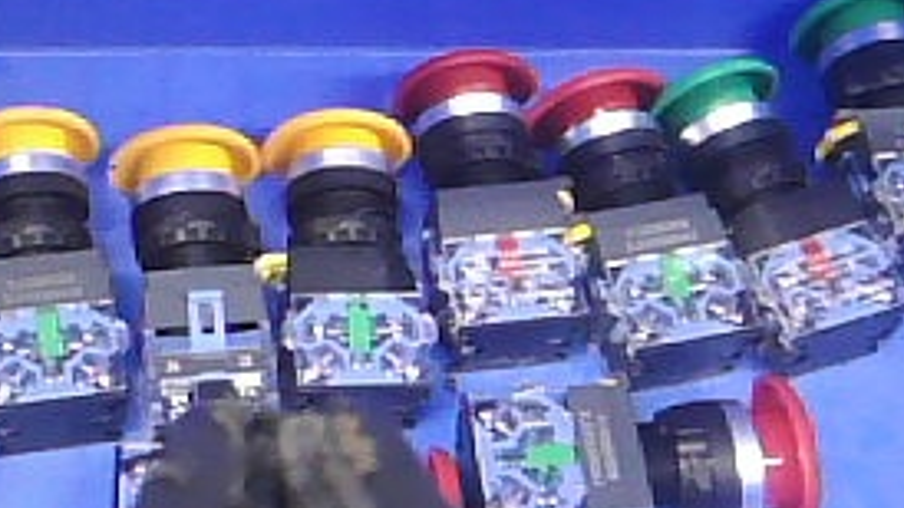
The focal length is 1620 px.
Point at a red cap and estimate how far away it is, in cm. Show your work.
Pixel: (450, 74)
Endpoints: (397, 94), (533, 66)
Apparent size = √((533 − 397)² + (94 − 66)²) = 139 px
True size ≈ 3.5 cm
Depth = focal length × true size / apparent size = 1620 × 3.5 / 139 = 40.8 cm
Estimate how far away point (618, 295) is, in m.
0.390
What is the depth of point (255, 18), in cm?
44.0
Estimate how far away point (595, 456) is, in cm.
36.5
